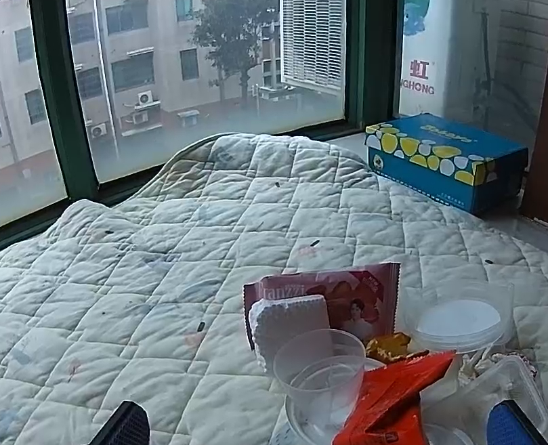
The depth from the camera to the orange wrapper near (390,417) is 23 cm.
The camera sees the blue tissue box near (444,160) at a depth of 55 cm.
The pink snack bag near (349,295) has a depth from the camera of 34 cm.
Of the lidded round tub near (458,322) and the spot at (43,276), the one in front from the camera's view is the lidded round tub near (458,322).
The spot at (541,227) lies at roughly 52 cm from the camera.
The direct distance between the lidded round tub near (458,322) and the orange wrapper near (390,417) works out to 14 cm.
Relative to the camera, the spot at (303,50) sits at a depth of 82 cm.
